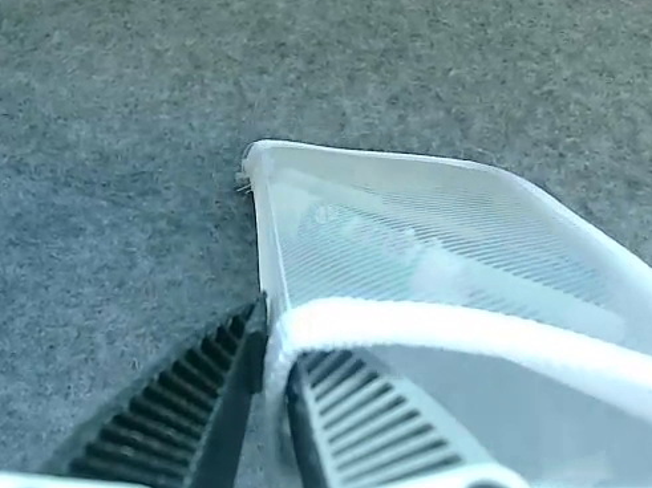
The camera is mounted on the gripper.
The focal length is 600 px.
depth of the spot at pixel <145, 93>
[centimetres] About 31.5 cm.
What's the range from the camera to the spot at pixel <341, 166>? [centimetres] About 29.8 cm.
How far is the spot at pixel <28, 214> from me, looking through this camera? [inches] About 11.3 in.
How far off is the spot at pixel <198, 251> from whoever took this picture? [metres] About 0.288 m.
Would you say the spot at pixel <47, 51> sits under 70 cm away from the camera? Yep.
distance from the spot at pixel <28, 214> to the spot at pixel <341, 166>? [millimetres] About 156 mm.
